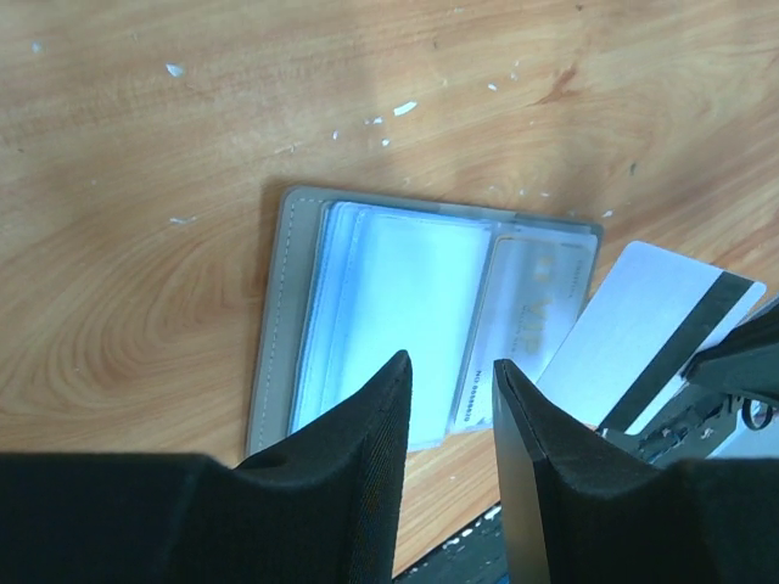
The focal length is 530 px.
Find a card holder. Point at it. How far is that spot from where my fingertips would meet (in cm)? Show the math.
Where the fingertips would meet: at (452, 363), depth ~ 14.9 cm
Card holder: at (443, 280), depth ~ 19.7 cm
Ahead = object depth - fingertip depth = 19.7 - 14.9 = 4.8 cm
Right of the fingertips ~ -0.4 cm
Down from the fingertips ~ -2.5 cm
Total distance = sqrt(ahead**2 + right**2 + down**2) = sqrt(4.8**2 + (-0.4)**2 + (-2.5)**2) = 5.4 cm
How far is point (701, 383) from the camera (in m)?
0.20
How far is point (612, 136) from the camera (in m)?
0.24
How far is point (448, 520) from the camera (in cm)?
26.8
